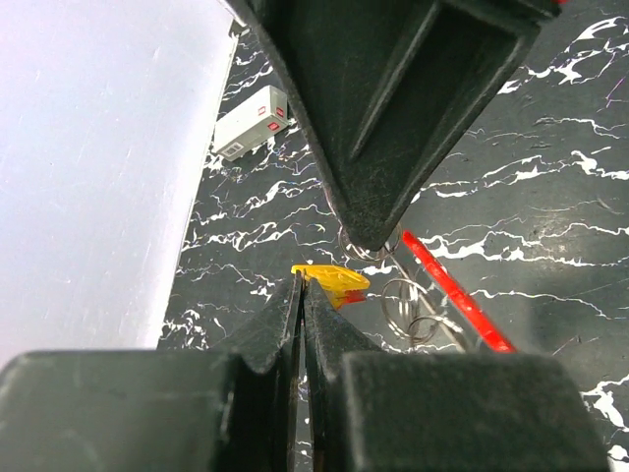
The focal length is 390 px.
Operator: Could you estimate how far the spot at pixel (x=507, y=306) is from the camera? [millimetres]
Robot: 280 millimeters.
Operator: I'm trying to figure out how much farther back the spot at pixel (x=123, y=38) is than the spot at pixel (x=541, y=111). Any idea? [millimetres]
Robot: 257 millimeters.
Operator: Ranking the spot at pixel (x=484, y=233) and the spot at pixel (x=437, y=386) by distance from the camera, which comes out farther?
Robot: The spot at pixel (x=484, y=233).
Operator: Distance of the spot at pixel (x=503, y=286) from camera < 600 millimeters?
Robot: Yes.
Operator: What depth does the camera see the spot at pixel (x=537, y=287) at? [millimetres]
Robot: 271 millimeters.
